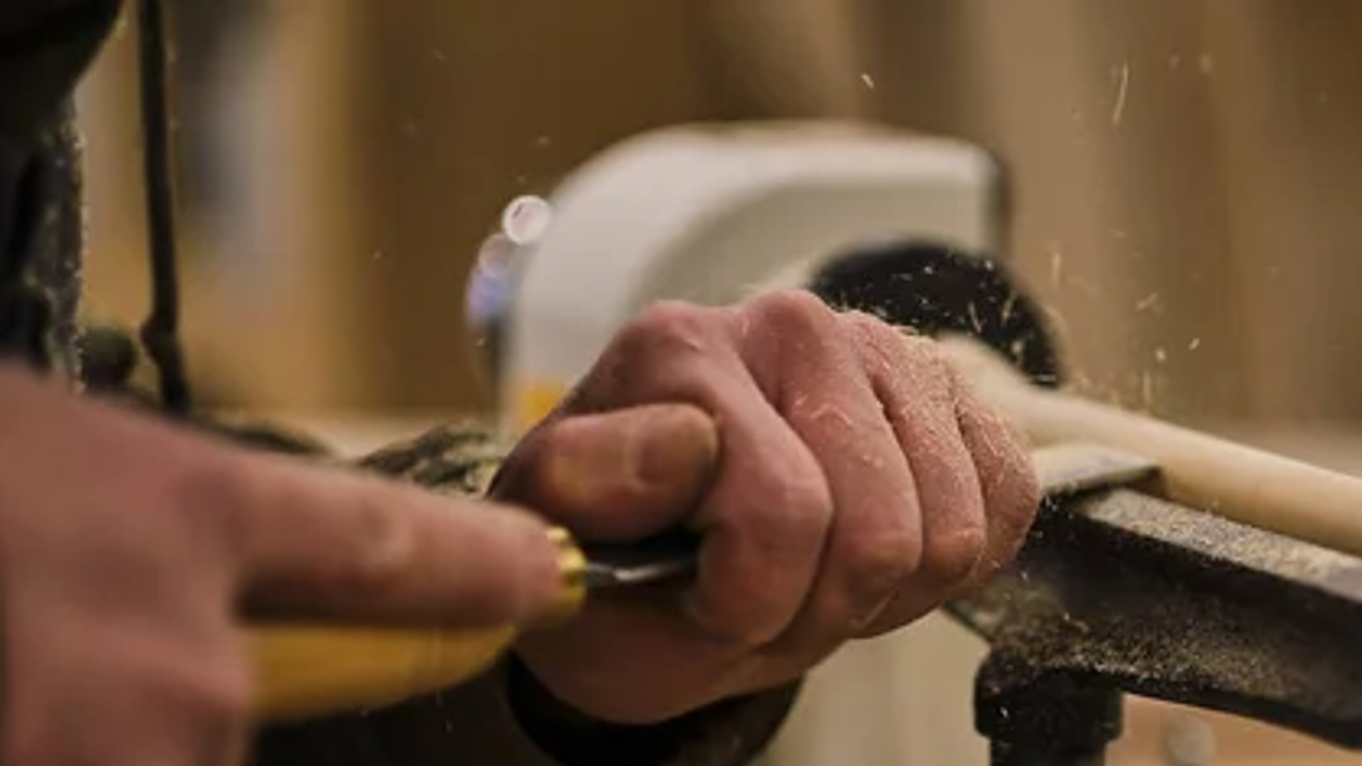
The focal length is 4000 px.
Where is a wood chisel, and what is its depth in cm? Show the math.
Location: (470, 653)
Endpoints: (255, 692), (1148, 464)
Size in the image = √((1148 − 255)² + (692 − 464)²) = 922 px
Physical size ≈ 18.7 cm
Depth = focal length × physical size ÷ size in the image = 4000 × 18.7 ÷ 922 = 81.1 cm
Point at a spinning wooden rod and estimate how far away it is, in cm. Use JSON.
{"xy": [1288, 490], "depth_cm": 97.5}
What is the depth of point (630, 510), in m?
0.901
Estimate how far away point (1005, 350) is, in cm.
111.4
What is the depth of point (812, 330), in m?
0.936
